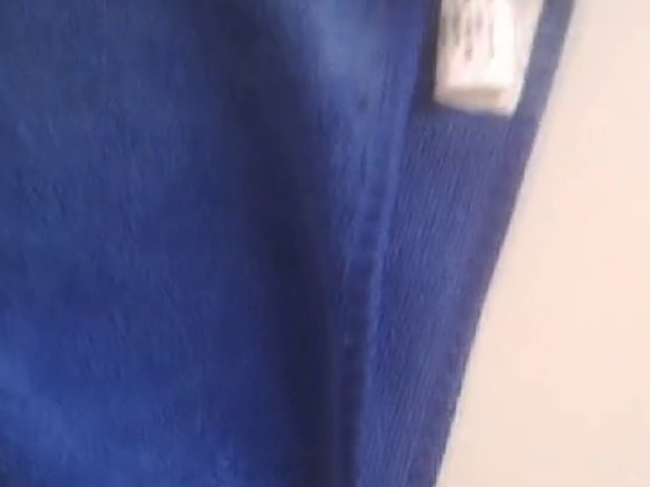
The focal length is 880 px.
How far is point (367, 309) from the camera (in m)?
0.171
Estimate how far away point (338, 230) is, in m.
0.170
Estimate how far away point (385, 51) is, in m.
0.180
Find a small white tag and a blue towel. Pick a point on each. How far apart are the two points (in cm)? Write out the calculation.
Small white tag: at (491, 4), depth: about 18.2 cm
Blue towel: at (69, 234), depth: about 17.7 cm
Difference in the image plane: about 9.8 cm
Depth difference = 18.2 - 17.7 = 0.5 cm
Distance = sqrt(difference in the image plane^2 + depth difference^2) = sqrt(9.8^2 + 0.5^2) = 9.8 cm
